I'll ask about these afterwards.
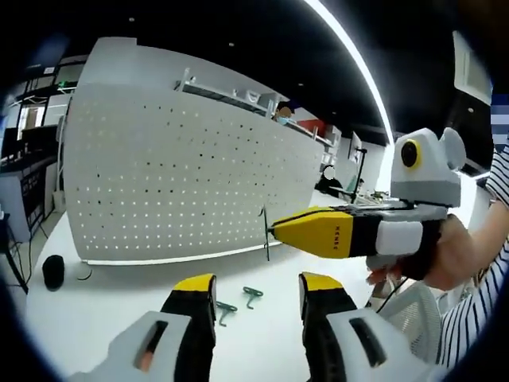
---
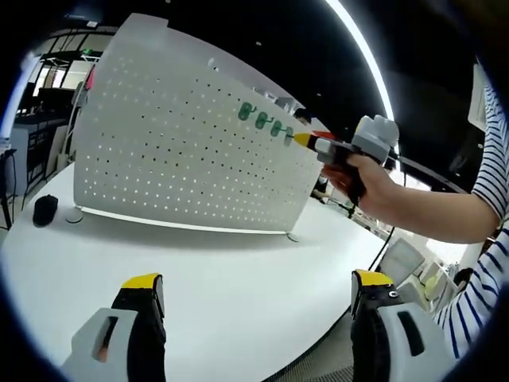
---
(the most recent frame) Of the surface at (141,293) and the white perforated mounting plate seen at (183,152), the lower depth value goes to the surface at (141,293).
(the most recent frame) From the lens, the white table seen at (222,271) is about 313 mm away.
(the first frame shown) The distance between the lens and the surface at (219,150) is 336 mm.
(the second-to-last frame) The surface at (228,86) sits 2587 mm from the camera.
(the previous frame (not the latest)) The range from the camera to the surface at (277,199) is 491 mm.
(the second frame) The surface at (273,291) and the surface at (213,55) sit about 3163 mm from each other.
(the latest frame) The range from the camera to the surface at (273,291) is 308 mm.
